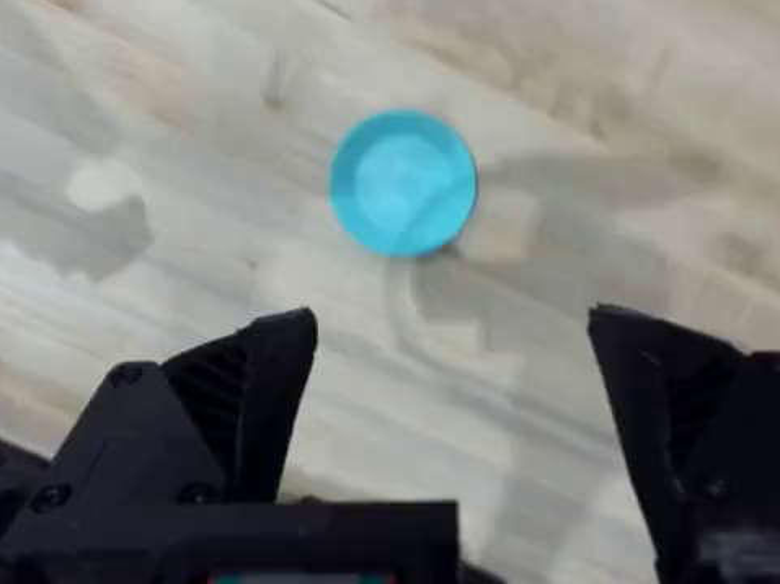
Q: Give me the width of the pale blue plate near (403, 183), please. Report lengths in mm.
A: 113 mm
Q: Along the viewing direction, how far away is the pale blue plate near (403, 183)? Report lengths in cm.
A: 46.7 cm
